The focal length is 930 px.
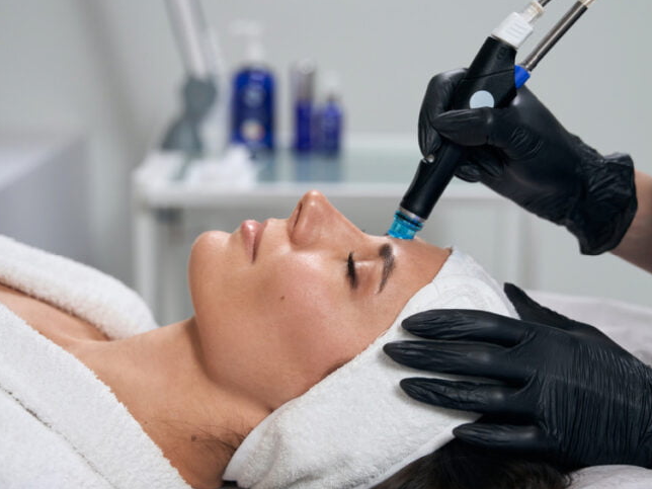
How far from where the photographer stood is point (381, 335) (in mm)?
1017

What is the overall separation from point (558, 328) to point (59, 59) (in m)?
1.84

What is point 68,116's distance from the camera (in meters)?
2.54

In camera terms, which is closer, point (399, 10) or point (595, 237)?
point (595, 237)

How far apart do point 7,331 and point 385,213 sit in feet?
4.95

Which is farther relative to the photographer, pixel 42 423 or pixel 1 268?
pixel 1 268

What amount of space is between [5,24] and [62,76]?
0.62 feet

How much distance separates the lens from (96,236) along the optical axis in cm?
260

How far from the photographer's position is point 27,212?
1963 mm

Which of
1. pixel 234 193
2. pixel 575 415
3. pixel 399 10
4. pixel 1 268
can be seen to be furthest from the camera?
pixel 399 10

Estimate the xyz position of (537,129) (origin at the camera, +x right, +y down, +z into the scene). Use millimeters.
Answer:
(270, -148, 1183)

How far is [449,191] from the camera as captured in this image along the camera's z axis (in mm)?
1938

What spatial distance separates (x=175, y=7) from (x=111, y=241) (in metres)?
0.76

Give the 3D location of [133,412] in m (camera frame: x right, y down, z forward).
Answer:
(-0.22, 0.19, 1.08)

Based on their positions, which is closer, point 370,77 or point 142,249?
point 142,249

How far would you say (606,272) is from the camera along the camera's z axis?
2567 mm

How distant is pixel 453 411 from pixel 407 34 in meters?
1.67

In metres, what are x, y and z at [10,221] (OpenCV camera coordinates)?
(-0.62, -0.05, 1.84)

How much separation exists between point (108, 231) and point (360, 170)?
83 cm

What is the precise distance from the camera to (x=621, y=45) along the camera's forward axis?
245 cm

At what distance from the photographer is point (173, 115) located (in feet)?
8.26

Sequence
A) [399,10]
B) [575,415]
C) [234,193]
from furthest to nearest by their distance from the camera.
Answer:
[399,10] > [234,193] > [575,415]

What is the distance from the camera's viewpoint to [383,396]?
37.6 inches
